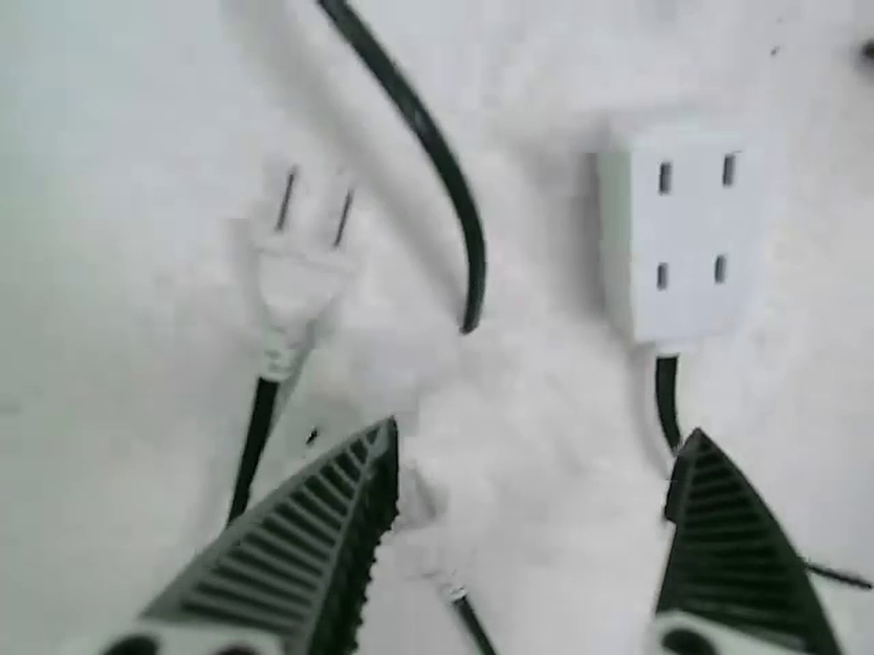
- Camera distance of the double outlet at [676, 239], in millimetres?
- 126 millimetres
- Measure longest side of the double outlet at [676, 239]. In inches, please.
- 1.9 inches
